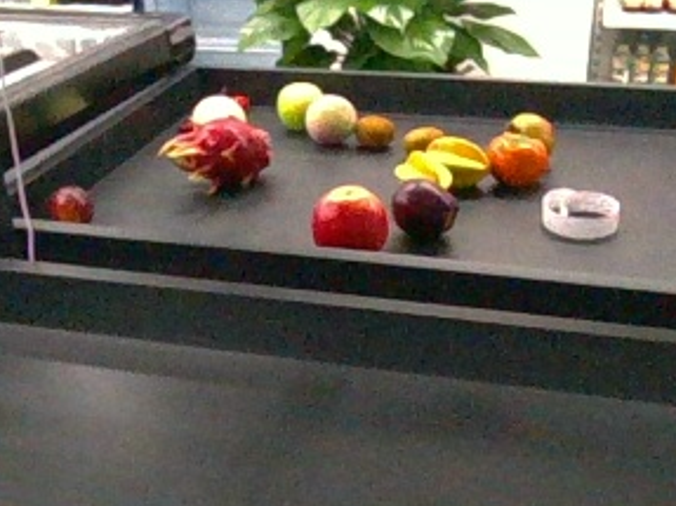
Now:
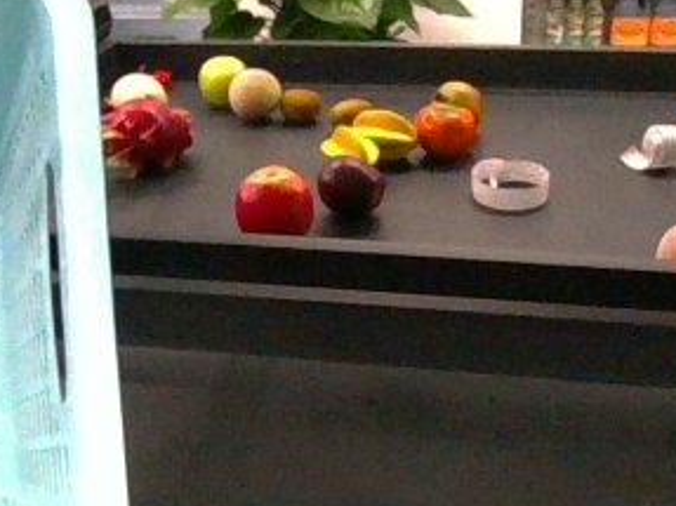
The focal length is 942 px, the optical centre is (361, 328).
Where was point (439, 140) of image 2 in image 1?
[511, 168]
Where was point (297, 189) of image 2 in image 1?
[374, 208]
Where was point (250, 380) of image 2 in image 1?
[324, 385]
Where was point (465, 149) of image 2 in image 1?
[536, 178]
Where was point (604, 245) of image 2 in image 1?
[673, 275]
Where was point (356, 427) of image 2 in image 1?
[427, 434]
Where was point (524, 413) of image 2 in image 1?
[592, 429]
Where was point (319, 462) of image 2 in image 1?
[390, 465]
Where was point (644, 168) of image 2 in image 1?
out of view
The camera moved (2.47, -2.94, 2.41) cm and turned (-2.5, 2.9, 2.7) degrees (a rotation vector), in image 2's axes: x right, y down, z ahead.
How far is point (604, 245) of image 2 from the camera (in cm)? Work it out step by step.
Same point in image 1: (673, 275)
Lens distortion: small
Without the rotation = (673, 275) rotated by (2.5, -2.9, -2.7) degrees = (618, 221)
Disparity in y = 221 − 245 = -24 px
Pixels from centre = 221 − 328 = -107 px
Depth = (focal length × move down − pixels from centre × move ahead) ÷ disparity = (942 × (-2.94) − (-107) × 2.41) ÷ (-24) = (-2769.48 − (-257.87)) ÷ (-24) = -2511.61 ÷ (-24) = 104.7 cm
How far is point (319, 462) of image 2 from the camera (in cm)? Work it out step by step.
Same point in image 1: (390, 465)
Lens distortion: small
Without the rotation = (390, 465) rotated by (2.5, -2.9, -2.7) degrees = (348, 423)
Disparity in y = 423 − 462 = -39 px
Pixels from centre = 423 − 328 = 95 px
Depth = (focal length × move down − pixels from centre × move ahead) ÷ disparity = (942 × (-2.94) − 95 × 2.41) ÷ (-39) = (-2769.48 − 228.95) ÷ (-39) = -2998.43 ÷ (-39) = 76.9 cm
